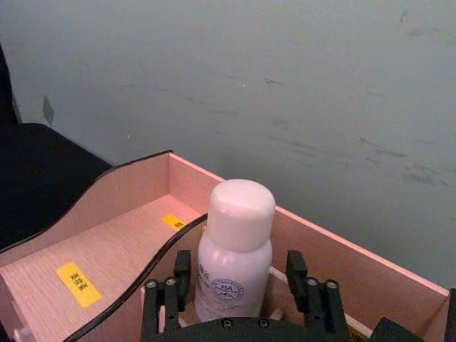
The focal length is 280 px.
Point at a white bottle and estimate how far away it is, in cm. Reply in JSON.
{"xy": [235, 249], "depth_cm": 14.7}
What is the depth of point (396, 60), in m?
0.224
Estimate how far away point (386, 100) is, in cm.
23.8
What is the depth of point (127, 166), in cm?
28.1
